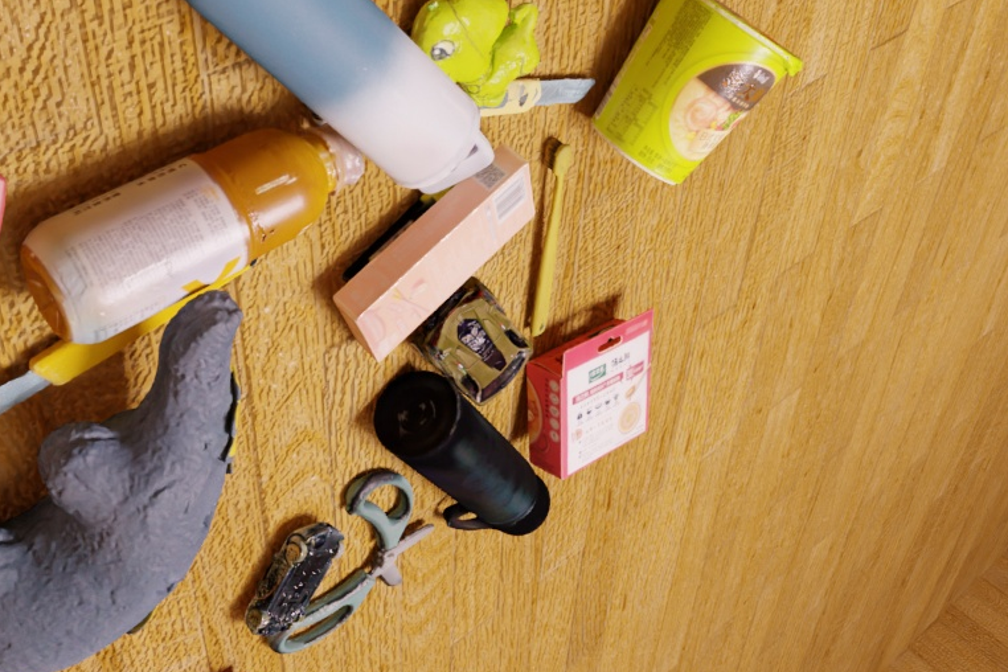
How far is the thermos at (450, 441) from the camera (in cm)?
97.7
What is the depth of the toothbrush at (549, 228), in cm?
93.0
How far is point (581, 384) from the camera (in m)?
1.028
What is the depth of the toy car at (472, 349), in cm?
92.4
